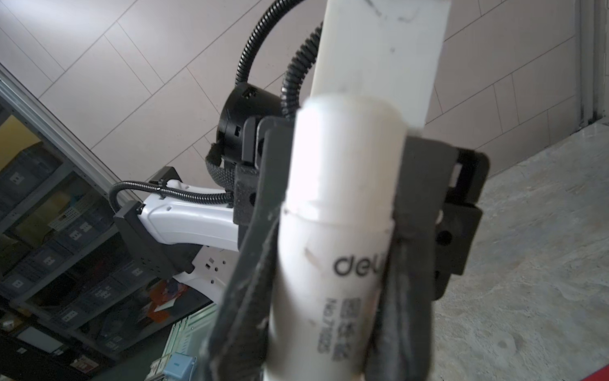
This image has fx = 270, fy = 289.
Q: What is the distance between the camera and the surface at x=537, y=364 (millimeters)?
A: 366
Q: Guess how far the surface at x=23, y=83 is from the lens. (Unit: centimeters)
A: 59.0
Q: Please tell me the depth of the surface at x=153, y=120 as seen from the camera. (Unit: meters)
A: 0.639
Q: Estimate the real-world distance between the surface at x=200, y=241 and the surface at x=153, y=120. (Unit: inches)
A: 17.4
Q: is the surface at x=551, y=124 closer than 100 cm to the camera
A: Yes.
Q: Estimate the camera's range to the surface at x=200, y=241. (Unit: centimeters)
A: 31.5
